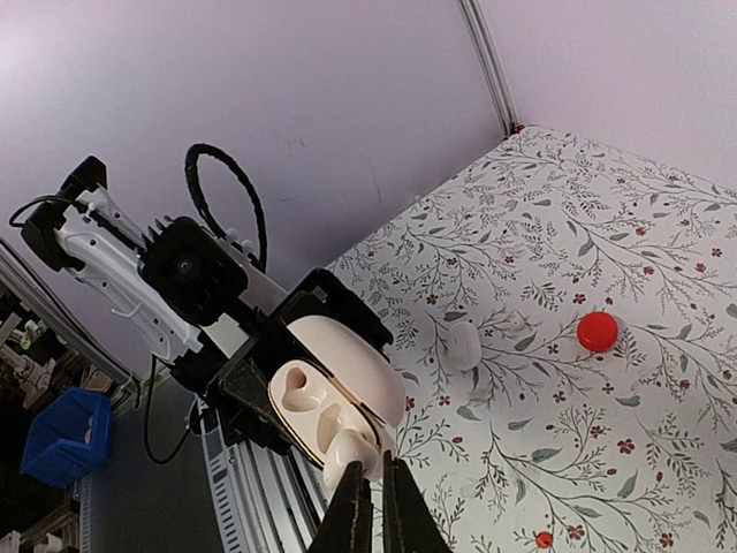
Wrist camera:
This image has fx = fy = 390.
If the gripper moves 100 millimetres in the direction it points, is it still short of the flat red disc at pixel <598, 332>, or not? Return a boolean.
true

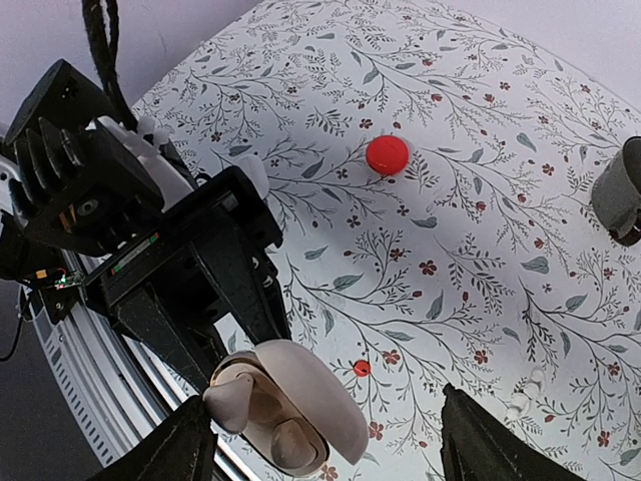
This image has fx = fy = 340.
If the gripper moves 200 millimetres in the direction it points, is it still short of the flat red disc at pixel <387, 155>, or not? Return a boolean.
true

